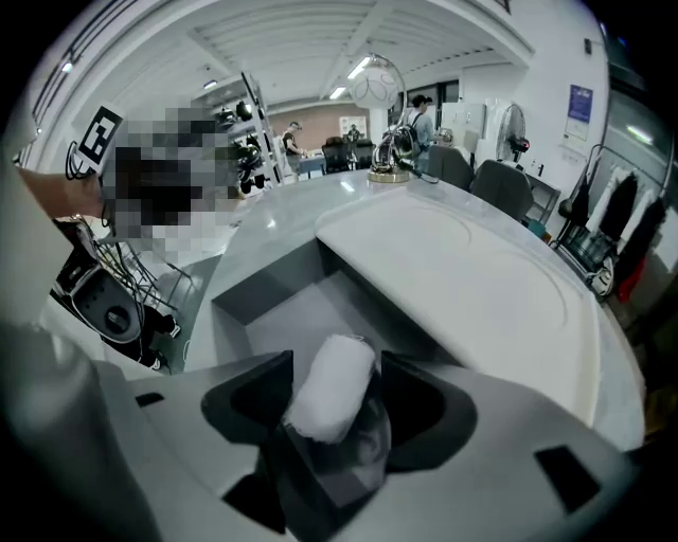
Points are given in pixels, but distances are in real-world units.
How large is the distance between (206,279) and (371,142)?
3553 mm

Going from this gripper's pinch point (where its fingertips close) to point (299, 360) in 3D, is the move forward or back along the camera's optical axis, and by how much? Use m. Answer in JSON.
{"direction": "forward", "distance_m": 0.020}

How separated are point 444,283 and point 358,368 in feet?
0.241

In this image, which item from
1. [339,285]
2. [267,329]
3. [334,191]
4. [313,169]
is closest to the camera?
[267,329]

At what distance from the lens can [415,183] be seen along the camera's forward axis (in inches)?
17.41

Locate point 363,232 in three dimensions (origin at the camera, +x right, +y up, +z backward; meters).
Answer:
(0.021, 0.036, -0.128)

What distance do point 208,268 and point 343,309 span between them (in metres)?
1.990

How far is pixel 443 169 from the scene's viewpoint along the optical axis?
38.71 inches

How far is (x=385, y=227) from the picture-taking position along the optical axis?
0.129 m

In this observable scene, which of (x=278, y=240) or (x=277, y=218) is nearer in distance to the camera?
(x=278, y=240)

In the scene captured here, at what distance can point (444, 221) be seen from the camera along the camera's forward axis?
12.7 cm

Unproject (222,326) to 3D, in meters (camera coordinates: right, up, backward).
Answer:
(-0.099, -0.044, -0.117)

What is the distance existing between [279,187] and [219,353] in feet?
2.118

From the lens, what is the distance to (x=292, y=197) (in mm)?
448

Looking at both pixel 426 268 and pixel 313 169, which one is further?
pixel 313 169

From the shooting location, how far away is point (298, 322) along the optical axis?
153 millimetres

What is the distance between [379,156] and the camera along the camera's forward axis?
43.7cm

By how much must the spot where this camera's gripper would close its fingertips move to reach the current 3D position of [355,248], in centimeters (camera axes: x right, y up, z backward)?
(2.0, 7.3, -0.9)

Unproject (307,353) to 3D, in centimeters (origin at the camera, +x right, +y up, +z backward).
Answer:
(-2.6, -6.8, -13.1)

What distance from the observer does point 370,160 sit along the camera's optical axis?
8.989 ft

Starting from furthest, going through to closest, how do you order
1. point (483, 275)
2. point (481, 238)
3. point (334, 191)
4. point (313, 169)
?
point (313, 169) → point (334, 191) → point (481, 238) → point (483, 275)

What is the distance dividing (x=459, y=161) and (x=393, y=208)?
1.298 meters

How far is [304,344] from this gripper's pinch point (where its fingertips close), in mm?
39

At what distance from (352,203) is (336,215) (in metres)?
0.023

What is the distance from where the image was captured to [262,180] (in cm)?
163.9

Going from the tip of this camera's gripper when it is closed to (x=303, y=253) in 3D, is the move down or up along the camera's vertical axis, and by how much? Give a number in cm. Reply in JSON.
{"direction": "up", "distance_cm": 7.5}
